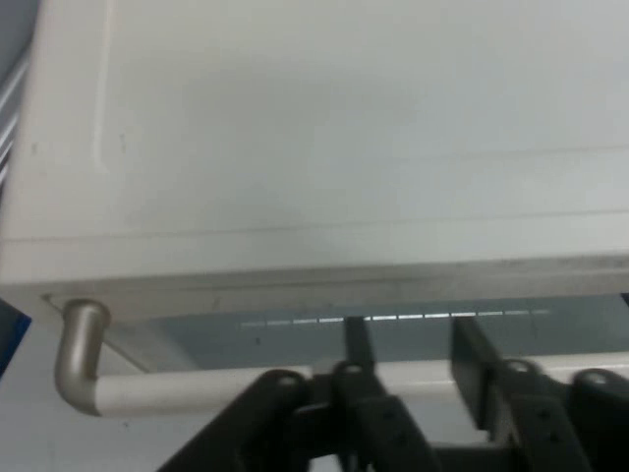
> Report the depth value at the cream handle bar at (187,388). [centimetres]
26.3 cm.
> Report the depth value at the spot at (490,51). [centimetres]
31.1 cm.
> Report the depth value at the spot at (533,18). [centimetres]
31.7 cm.
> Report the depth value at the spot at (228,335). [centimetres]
54.2 cm.
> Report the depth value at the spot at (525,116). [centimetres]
29.6 cm.
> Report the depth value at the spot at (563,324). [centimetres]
54.6 cm.
